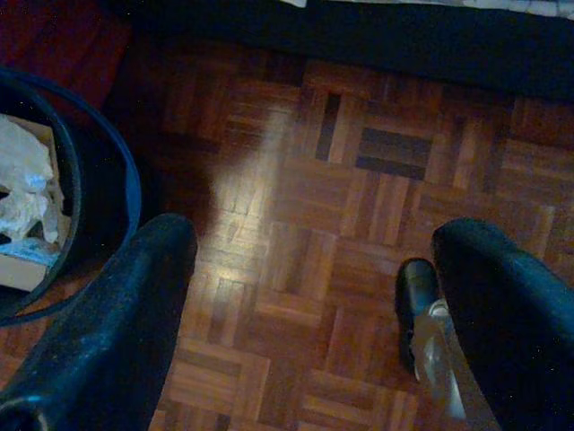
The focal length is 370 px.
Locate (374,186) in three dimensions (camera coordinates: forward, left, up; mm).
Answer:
(655, -163, 51)

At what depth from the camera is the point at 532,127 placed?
0.627 m

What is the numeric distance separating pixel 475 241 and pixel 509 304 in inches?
0.73

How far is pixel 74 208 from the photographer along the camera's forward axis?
0.452 m

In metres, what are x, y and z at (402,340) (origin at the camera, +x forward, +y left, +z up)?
(0.643, -0.211, -0.228)

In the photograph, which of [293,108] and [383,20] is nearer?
[383,20]

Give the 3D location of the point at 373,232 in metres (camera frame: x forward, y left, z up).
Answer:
(0.653, -0.161, -0.033)

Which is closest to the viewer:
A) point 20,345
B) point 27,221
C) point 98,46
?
point 27,221

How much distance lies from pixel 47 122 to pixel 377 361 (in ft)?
2.112

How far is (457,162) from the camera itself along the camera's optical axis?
25.22 inches

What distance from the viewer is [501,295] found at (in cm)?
7.0

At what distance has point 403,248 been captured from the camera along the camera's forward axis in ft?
2.124

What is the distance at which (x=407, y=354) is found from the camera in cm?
63.8

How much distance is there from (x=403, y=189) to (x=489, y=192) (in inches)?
5.95

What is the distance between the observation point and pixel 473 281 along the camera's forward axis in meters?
0.081

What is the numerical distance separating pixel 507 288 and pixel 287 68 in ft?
2.196

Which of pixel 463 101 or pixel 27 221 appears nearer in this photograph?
pixel 27 221

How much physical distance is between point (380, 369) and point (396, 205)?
299mm

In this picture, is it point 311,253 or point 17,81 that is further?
point 311,253

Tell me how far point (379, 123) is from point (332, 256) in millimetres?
258

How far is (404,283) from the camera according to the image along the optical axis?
24.42 inches

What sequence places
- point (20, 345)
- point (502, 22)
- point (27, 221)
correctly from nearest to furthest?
1. point (502, 22)
2. point (27, 221)
3. point (20, 345)

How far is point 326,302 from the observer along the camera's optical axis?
65.9 centimetres
